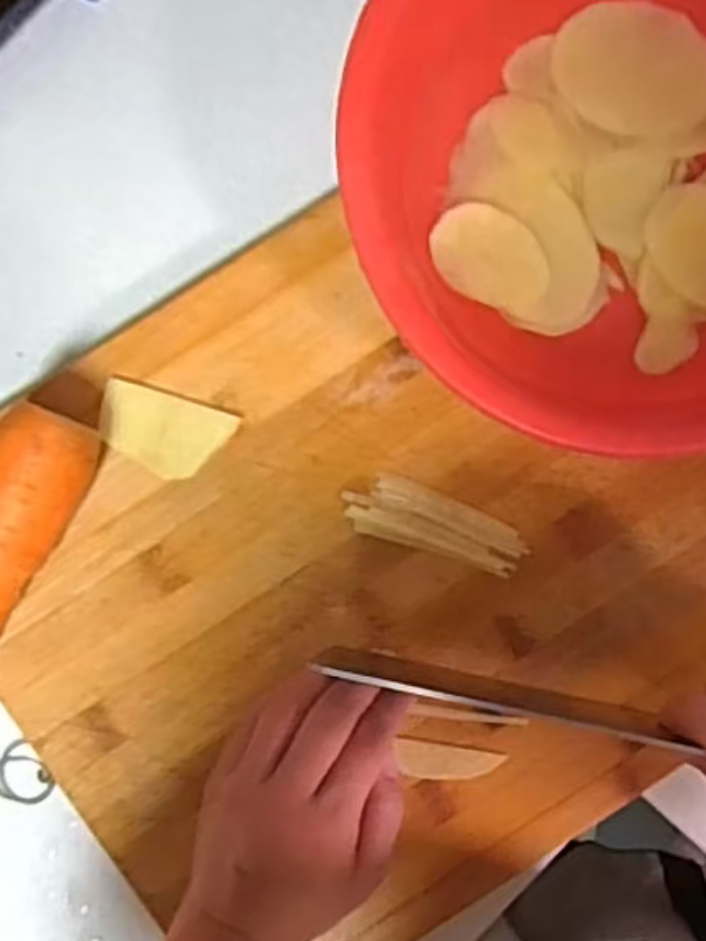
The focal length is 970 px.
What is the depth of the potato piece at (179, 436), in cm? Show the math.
Edges: (102, 391), (234, 435)
Physical size ≈ 6.3 cm
Size in pixels = √((234 - 102)² + (435 - 391)²) = 139 px
Depth = focal length · physical size / size in pixels = 970 · 6.3 / 139 = 44.0 cm
